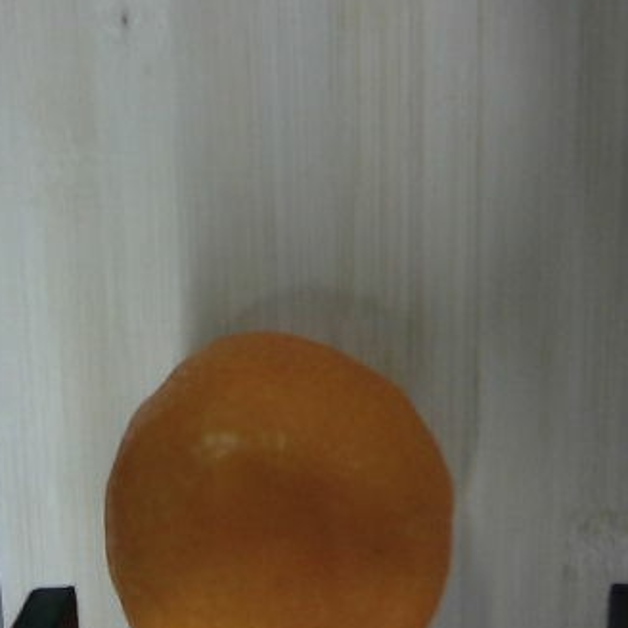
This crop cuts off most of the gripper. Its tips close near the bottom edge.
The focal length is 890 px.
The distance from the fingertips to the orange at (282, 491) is 2.3 centimeters.
